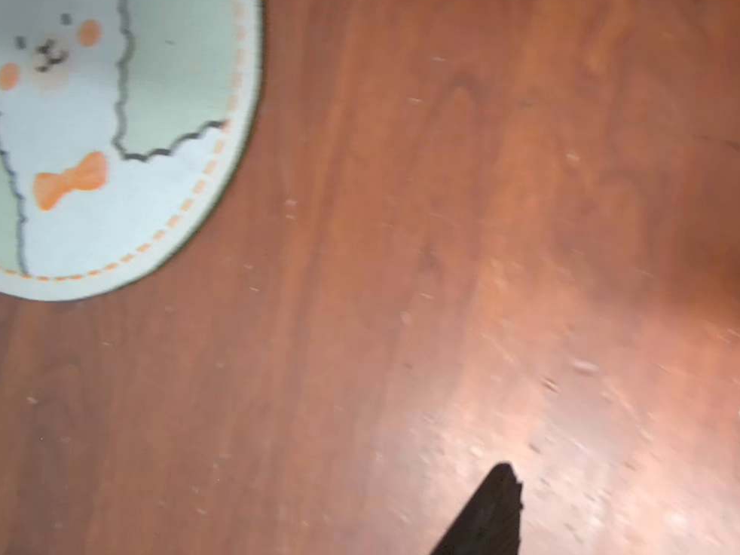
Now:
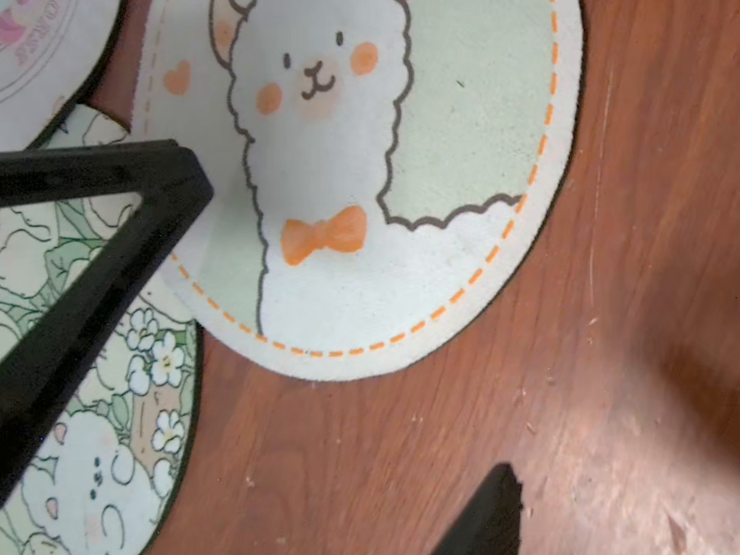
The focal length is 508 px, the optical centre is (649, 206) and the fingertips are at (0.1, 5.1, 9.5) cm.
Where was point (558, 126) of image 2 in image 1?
[248, 64]
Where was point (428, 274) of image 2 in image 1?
[162, 193]
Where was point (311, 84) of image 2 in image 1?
[45, 59]
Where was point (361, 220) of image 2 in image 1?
[102, 162]
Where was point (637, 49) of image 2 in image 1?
[300, 1]
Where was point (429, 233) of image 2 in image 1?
[158, 161]
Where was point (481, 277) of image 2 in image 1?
[203, 186]
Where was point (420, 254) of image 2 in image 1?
[153, 179]
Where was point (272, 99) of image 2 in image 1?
[11, 77]
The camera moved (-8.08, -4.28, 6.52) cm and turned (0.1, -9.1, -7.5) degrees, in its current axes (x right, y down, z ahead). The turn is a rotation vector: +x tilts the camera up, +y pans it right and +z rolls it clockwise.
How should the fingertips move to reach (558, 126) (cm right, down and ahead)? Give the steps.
Match in image 1: (248, 64)
Lens distortion: small
Without the rotation = (248, 64) rotated by (-0.1, 9.1, 7.5) degrees = (384, 38)
Parallax in x = 384 − 558 = -174 px
Pixels from centre = 384 − 649 = -265 px
Depth = (focal length × move right − pixels from centre × move ahead) ÷ parallax = (508 × (-8.08) − (-265) × 6.52) ÷ (-174) = (-4104.64 − (-1727.8)) ÷ (-174) = -2376.84 ÷ (-174) = 13.7 cm
Right of the camera = (x − centre x) × depth ÷ focal length = (558 − 649) × 13.7 ÷ 508 = -2.5 cm
Down from the camera = (y − centre y) × depth ÷ focal length = (126 − 206) × 13.7 ÷ 508 = -2.2 cm
Offset = (right, down, depth) − fingertips = (-2.5, -2.2, 13.7) − (0.1, 5.1, 9.5) = (-2.6, -7.3, 4.2) cm
Would the fingertips close on that exact spot? no
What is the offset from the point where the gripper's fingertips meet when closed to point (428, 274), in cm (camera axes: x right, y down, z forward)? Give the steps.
Match in image 1: (162, 193)
Lens distortion: small
Without the rotation = (162, 193) rotated by (-0.1, 9.1, 7.5) degrees = (302, 145)
Parallax in y = 145 − 274 = -129 px
Pixels from centre = 145 − 206 = -61 px
Depth = (focal length × move down − pixels from centre × move ahead) ÷ parallax = (508 × (-4.28) − (-61) × 6.52) ÷ (-129) = (-2174.24 − (-397.72)) ÷ (-129) = -1776.52 ÷ (-129) = 13.8 cm
Right of the camera = (x − centre x) × depth ÷ focal length = (428 − 649) × 13.8 ÷ 508 = -6.0 cm
Down from the camera = (y − centre y) × depth ÷ focal length = (274 − 206) × 13.8 ÷ 508 = 1.8 cm
Offset = (right, down, depth) − fingertips = (-6.0, 1.8, 13.8) − (0.1, 5.1, 9.5) = (-6.1, -3.3, 4.3) cm
Would the fingertips close on that exact spot? no
